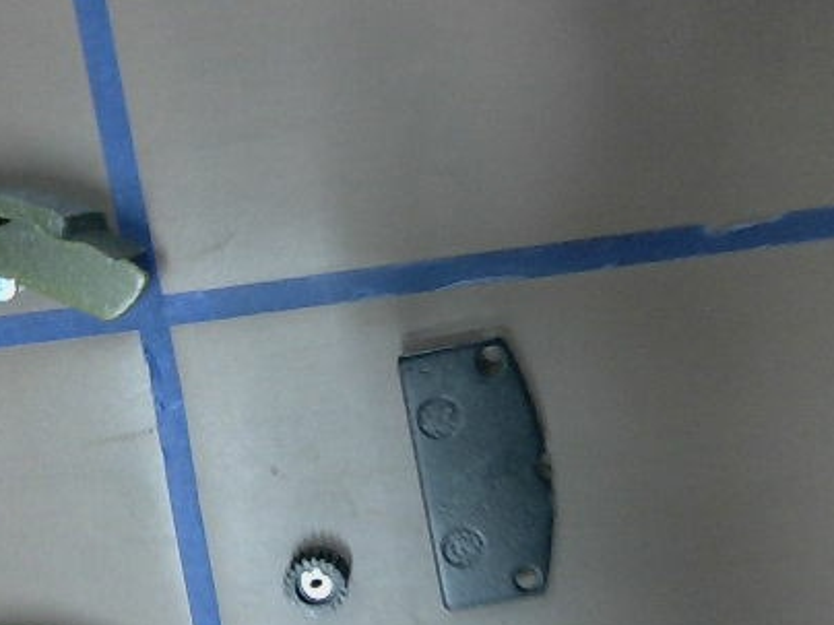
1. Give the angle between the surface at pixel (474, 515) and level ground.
about 9°
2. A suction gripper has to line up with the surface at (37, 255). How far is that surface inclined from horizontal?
about 12°
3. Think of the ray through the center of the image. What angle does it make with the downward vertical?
about 10°
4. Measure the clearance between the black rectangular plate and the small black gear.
about 34 millimetres
